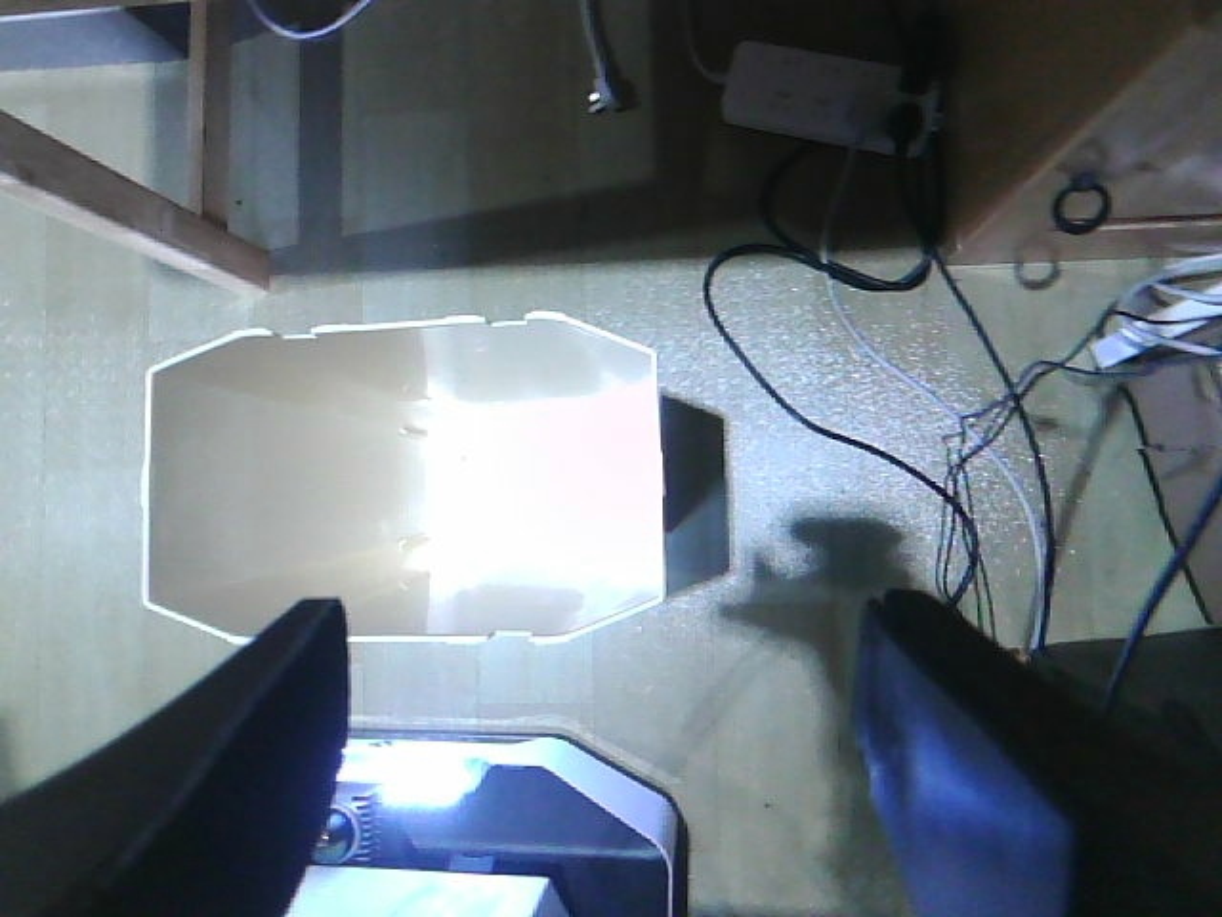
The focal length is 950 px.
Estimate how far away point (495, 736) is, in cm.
100.2
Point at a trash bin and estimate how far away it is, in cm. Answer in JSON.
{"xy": [451, 476], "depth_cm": 94.9}
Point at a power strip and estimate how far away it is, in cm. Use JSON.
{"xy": [783, 90], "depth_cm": 98.9}
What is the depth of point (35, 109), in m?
1.106
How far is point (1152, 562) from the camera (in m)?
0.940
